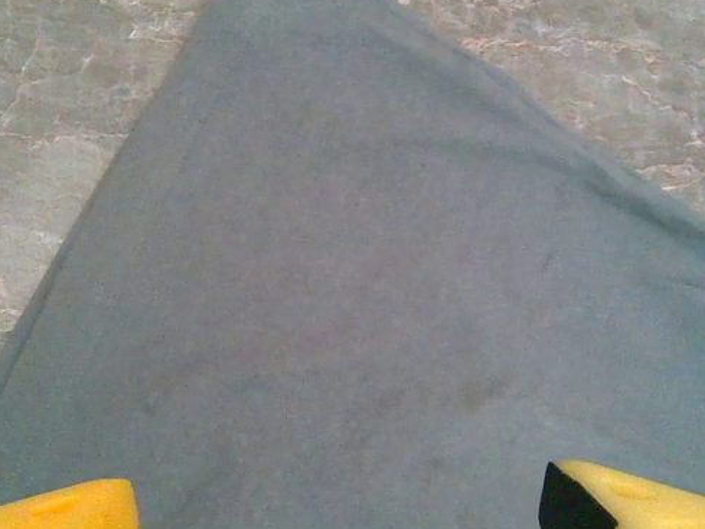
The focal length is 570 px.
Prompt: How far away does the surface at (682, 310) sit from the point where this was shot in mm?
Response: 307mm.

Prompt: Tell me the distance from the viewpoint to the surface at (490, 134). Measure in mm.
Response: 279mm.

Prompt: How far does the camera sit from the surface at (665, 526) in mm?
Response: 70mm.

Prompt: From the camera, how far is the surface at (90, 278) in mm?
Response: 211mm.

Prompt: The surface at (214, 369) is how far from the camera in mm?
Response: 222mm.

Prompt: From this vantage point, how far off is the surface at (159, 228) in mm?
Response: 221mm.

